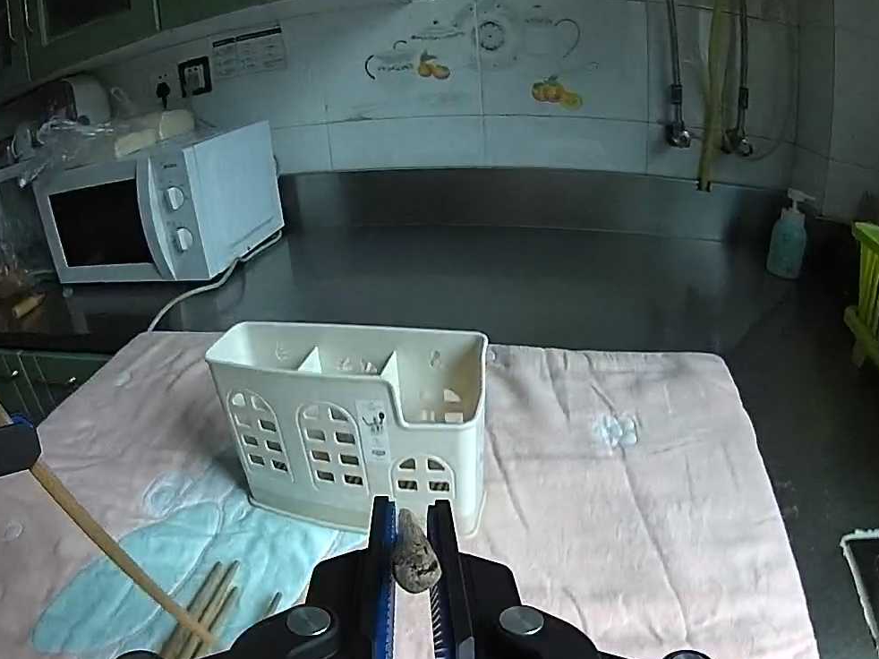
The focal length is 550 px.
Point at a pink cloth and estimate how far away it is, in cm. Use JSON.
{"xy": [631, 513], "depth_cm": 40.4}
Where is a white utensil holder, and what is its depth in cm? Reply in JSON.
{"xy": [343, 416], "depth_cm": 36.1}
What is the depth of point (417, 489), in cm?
38.4
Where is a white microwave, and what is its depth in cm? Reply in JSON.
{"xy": [174, 210], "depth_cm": 85.9}
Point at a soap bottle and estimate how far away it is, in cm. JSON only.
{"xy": [790, 238], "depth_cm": 78.3}
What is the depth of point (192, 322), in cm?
80.4
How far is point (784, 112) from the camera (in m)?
0.803
